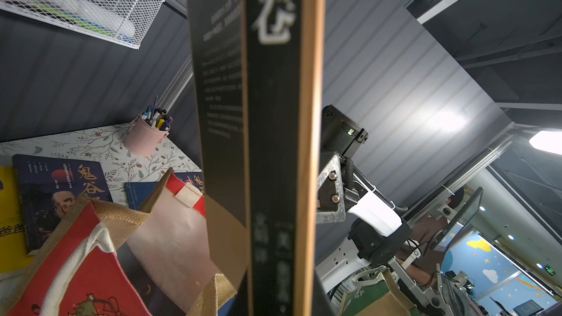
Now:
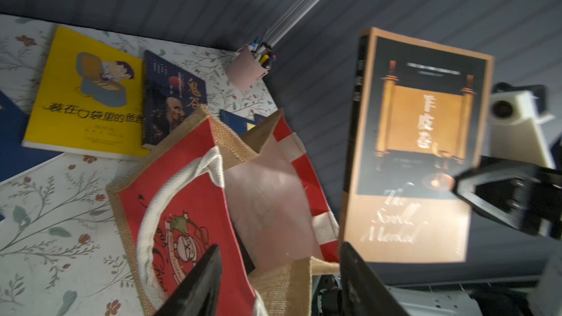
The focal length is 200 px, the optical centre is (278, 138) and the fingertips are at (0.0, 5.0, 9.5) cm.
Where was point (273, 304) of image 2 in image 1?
out of view
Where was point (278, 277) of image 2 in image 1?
[195, 306]
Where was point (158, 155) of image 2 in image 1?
[46, 255]
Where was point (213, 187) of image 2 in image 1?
[105, 255]
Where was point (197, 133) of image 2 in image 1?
[82, 218]
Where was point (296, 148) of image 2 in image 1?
[193, 194]
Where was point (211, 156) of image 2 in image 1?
[97, 231]
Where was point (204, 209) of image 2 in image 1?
[105, 280]
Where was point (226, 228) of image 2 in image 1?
[125, 284]
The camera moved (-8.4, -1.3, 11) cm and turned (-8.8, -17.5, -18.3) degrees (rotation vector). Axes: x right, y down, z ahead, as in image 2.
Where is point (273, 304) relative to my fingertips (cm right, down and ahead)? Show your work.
In image 1: out of view, so can't triangulate
Depth ≈ 22.8 cm
Right of the camera ≈ -0.5 cm
Down from the camera ≈ 17.7 cm
From the fingertips = (right, down, depth) - fingertips = (-0.5, 17.7, 22.8) - (0.0, 5.0, 9.5) = (-0.5, 12.7, 13.3) cm
Would the fingertips close on that exact spot? no
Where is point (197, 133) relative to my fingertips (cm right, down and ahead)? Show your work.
In image 1: (82, 218)
Lens distortion: small
Corrected for the turn = (82, 218) rotated by (8.8, 17.5, 18.3) degrees = (172, 130)
Disparity in x = 172 - 197 = -25 px
Pixels from centre = 172 - 278 = -106 px
Depth = (focal length · move right - pixels from centre · move ahead) / disparity = (200 · (-8.4) - (-106) · 11) / (-25) = (-1680 - (-1166)) / (-25) = -514 / (-25) = 20.6 cm
Right of the camera = (x - centre x) · depth / focal length = (197 - 278) · 20.6 / 200 = -8.3 cm
Down from the camera = (y - centre y) · depth / focal length = (133 - 138) · 20.6 / 200 = -0.5 cm
From the fingertips = (right, down, depth) - fingertips = (-8.3, -0.5, 20.6) - (0.0, 5.0, 9.5) = (-8.3, -5.5, 11.1) cm
Would the fingertips close on that exact spot? no
